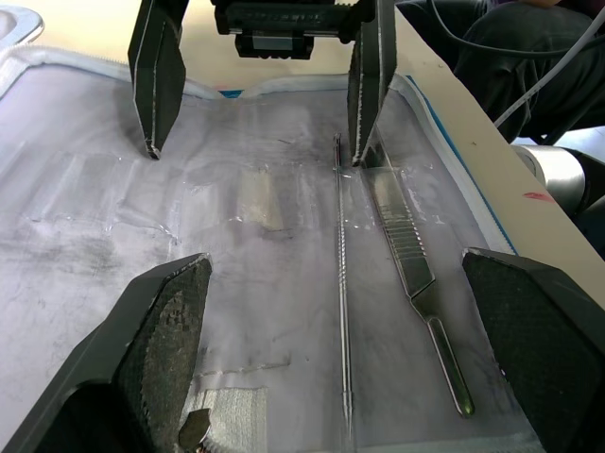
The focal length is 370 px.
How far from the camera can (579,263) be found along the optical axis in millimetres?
110

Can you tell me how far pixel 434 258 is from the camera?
10.4 cm

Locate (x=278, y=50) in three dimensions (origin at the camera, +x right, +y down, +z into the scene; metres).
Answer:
(-0.011, -0.077, 0.162)

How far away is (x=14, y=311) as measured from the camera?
0.090 m

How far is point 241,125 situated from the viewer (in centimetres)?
15.1

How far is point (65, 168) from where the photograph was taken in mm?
129

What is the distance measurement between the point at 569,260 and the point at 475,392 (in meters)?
0.058

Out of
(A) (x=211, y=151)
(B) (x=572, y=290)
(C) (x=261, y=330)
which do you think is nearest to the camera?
(B) (x=572, y=290)

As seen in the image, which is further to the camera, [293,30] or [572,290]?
[293,30]

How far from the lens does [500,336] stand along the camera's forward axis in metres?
0.081

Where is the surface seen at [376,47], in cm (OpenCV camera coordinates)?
(2.5, -6.0, 12.3)

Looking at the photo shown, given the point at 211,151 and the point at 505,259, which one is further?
the point at 211,151

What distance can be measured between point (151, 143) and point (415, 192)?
9.4cm

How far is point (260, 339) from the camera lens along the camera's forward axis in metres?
0.091

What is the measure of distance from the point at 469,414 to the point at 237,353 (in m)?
0.053

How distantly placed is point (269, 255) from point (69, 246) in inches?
2.26

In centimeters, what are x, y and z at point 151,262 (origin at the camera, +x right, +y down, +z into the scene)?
(-4.3, 1.1, 10.5)

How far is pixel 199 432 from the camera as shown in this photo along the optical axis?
7.7 cm

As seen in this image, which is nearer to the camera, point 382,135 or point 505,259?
point 505,259

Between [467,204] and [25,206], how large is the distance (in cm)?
14.0

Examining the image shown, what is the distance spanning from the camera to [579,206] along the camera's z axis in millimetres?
313

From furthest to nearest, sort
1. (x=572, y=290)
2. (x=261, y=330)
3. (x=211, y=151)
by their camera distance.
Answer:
1. (x=211, y=151)
2. (x=261, y=330)
3. (x=572, y=290)
